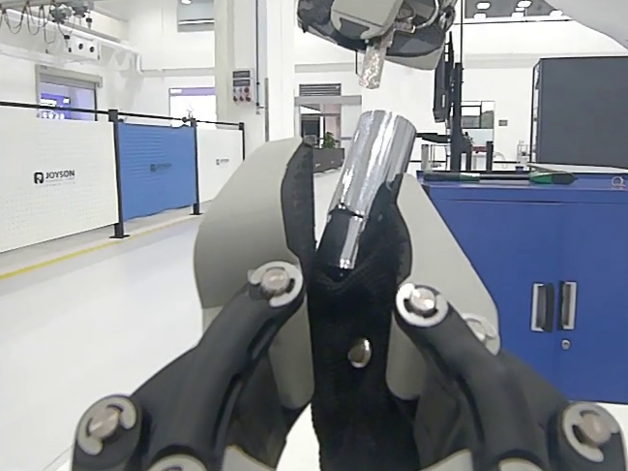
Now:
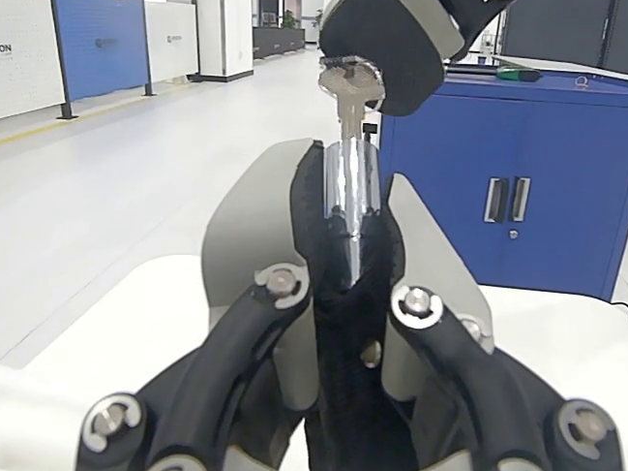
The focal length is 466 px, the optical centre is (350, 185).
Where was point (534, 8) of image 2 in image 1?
[564, 113]
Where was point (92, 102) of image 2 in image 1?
[143, 221]
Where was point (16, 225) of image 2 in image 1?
[60, 341]
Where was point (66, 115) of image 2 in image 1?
[118, 234]
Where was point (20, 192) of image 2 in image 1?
[68, 308]
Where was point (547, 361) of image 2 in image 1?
out of view
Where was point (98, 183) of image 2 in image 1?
[142, 300]
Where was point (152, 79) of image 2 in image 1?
[200, 199]
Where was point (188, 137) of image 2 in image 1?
hidden
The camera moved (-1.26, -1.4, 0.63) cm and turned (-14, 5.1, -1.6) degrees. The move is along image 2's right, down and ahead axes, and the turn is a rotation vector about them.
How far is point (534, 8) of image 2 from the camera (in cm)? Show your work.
Same point in image 1: (564, 113)
Lens distortion: small
Corrected for the turn = (564, 113) rotated by (14, -5.1, 1.6) degrees = (532, 0)
Disparity in y = 0 − 8 = -8 px, too small to triangulate
Depth by eye ≈ 373.6 cm
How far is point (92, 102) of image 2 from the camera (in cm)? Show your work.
Same point in image 1: (143, 221)
Lens distortion: small
Corrected for the turn = (143, 221) rotated by (14, -5.1, 1.6) degrees = (89, 98)
Disparity in y = 98 − 102 = -4 px, too small to triangulate
Depth by eye ≈ 465.1 cm
